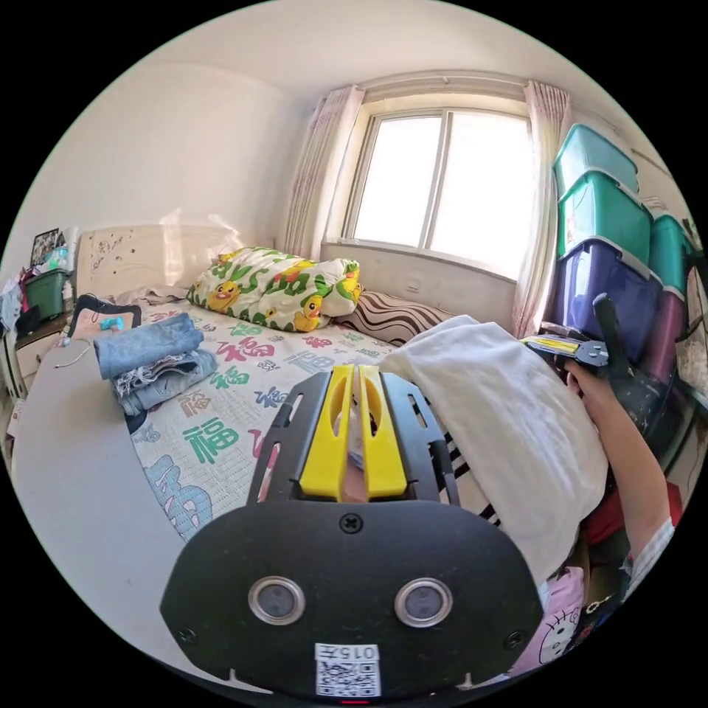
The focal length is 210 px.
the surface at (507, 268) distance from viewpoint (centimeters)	132.3
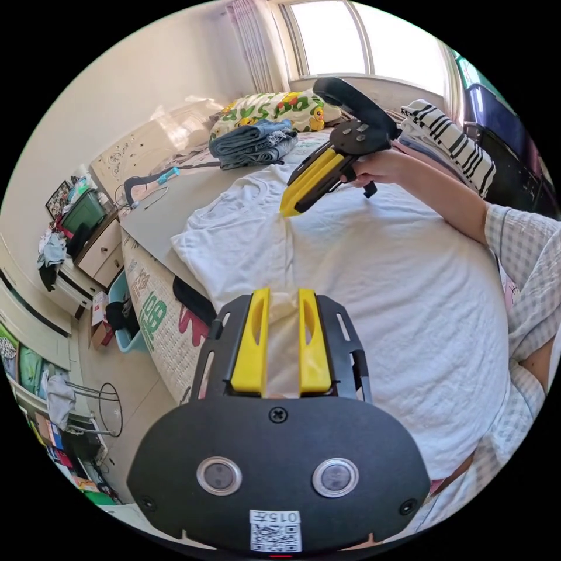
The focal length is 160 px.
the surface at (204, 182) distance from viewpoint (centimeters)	62.7
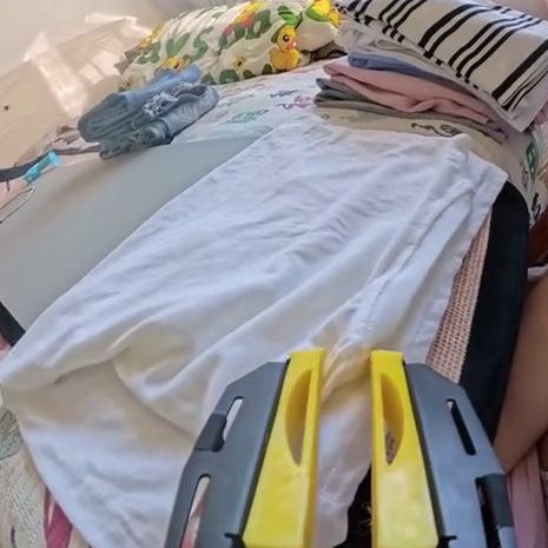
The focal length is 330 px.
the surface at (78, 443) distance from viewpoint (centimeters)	22.9
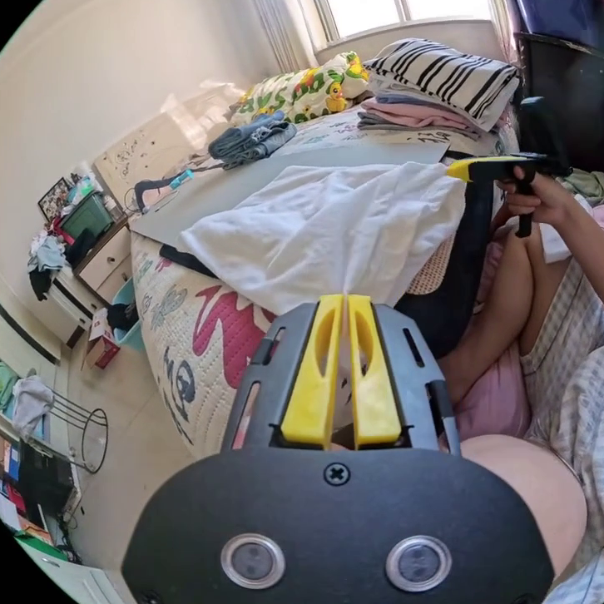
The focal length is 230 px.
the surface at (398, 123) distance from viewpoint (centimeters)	62.8
